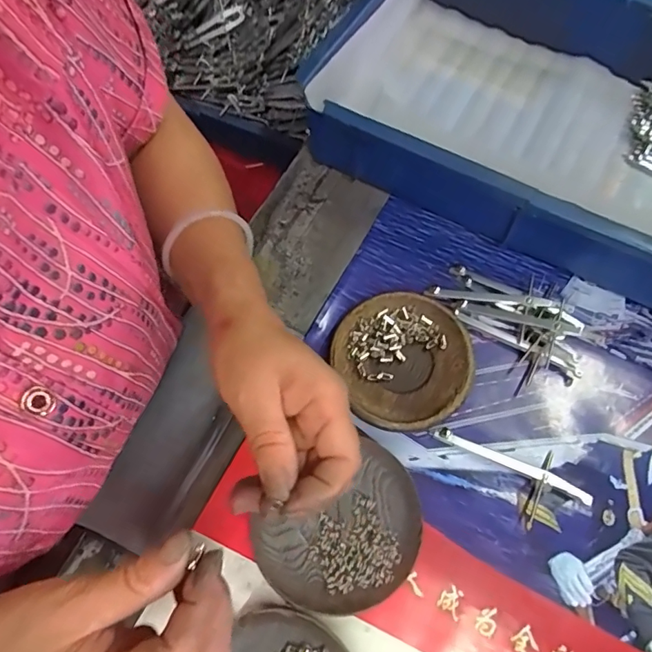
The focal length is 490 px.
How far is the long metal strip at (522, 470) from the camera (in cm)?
36.9
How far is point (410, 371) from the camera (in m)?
0.38
